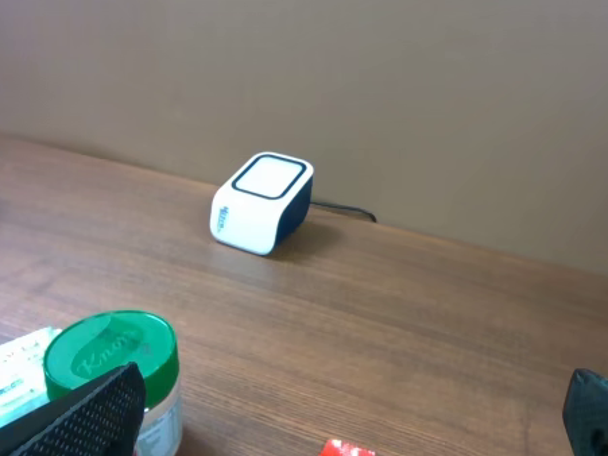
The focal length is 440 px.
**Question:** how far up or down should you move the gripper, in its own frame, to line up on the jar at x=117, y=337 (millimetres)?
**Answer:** Shift 88 millimetres down.

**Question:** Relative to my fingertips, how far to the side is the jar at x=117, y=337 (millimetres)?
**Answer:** Something like 135 millimetres to the left.

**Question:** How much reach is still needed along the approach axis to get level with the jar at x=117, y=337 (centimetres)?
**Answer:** 12.6 centimetres along the approach axis.

